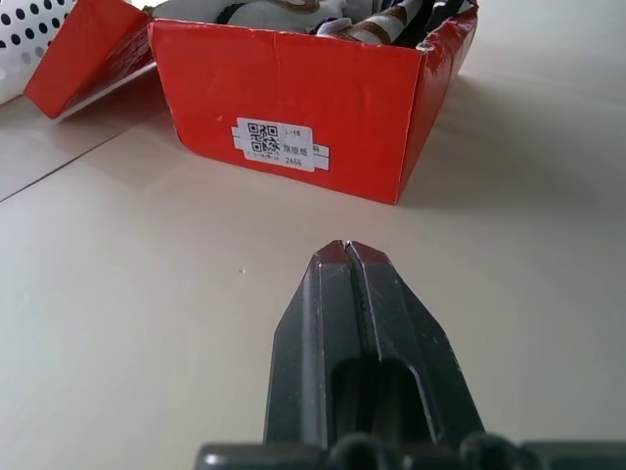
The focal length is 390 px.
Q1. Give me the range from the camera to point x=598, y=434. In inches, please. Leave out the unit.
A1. 5.1

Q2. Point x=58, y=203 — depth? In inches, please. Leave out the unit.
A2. 8.4

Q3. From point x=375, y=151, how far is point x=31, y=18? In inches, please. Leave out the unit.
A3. 11.6

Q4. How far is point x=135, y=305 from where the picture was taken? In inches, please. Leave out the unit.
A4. 6.5

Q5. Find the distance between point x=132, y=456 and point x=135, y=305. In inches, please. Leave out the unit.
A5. 2.4

